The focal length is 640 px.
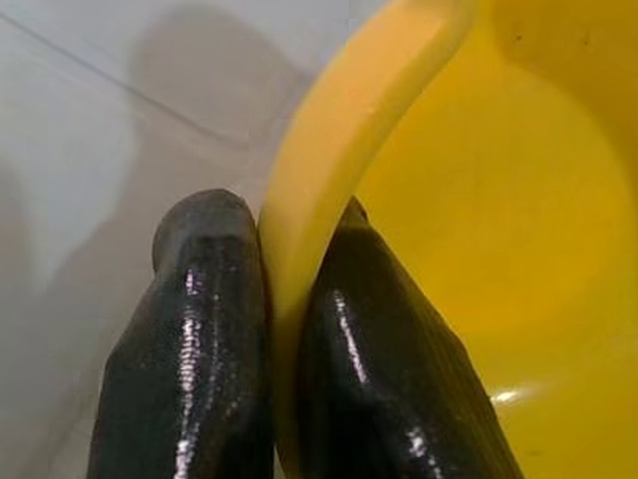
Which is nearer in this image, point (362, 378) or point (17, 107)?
point (362, 378)

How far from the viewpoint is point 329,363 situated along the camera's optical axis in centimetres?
6.5

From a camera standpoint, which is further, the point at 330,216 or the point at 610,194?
the point at 610,194

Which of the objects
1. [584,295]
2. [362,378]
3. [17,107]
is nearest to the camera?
[362,378]

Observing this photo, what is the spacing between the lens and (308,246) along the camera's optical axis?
0.219 ft

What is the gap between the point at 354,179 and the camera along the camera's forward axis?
0.07m

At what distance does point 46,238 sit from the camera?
4.07 inches

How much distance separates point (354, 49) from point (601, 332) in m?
0.10

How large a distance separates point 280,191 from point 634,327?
3.98 inches

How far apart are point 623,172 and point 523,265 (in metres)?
0.03

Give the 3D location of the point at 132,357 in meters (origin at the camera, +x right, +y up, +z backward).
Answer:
(-0.019, -0.012, -0.062)

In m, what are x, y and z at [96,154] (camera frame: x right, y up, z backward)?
(-0.043, 0.016, -0.116)

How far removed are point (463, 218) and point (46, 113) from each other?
8.0cm

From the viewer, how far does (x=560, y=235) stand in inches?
5.07

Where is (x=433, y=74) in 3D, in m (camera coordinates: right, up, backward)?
(0.011, 0.017, -0.064)

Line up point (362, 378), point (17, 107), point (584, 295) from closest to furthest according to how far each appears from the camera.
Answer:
1. point (362, 378)
2. point (17, 107)
3. point (584, 295)

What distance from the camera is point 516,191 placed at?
12.0 centimetres

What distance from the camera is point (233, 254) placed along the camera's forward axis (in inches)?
2.65

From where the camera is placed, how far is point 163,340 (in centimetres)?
6.2

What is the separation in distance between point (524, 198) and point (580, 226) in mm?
16

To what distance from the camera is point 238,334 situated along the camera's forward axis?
63 mm
